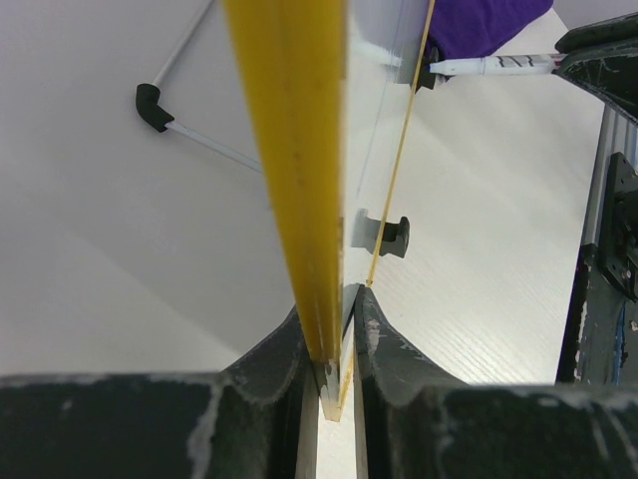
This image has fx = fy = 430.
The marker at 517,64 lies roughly 169 mm from the fingertips.
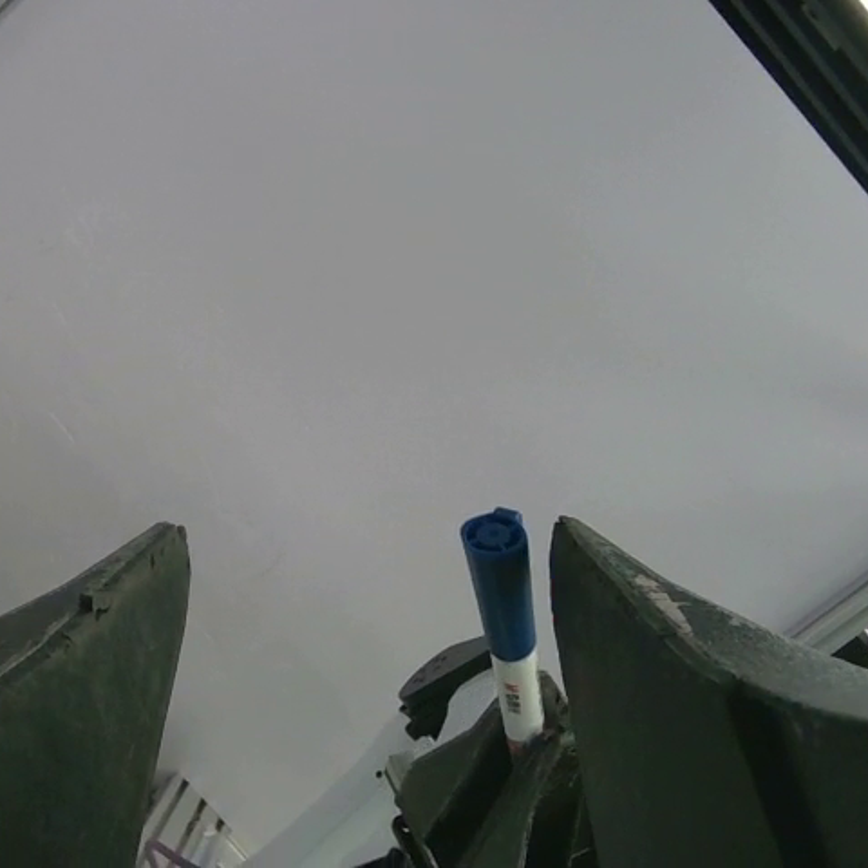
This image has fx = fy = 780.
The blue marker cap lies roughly 25 mm from the fingertips.
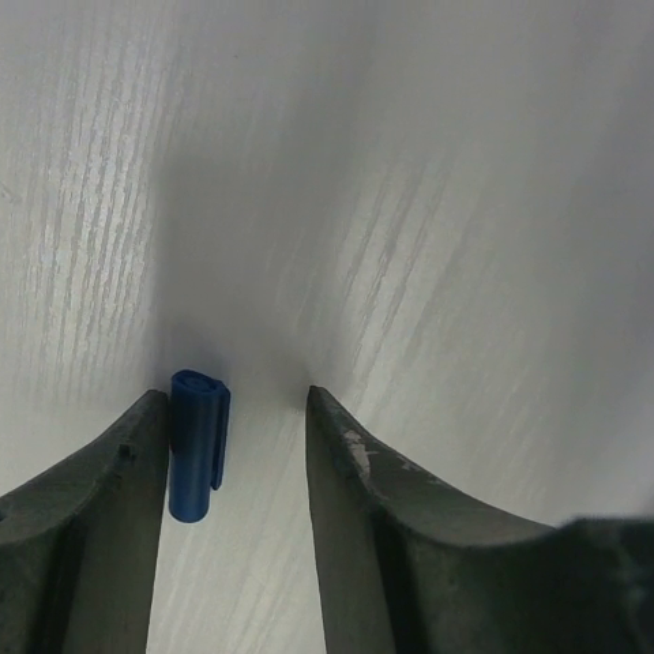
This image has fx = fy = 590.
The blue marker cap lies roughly 12 mm from the fingertips.
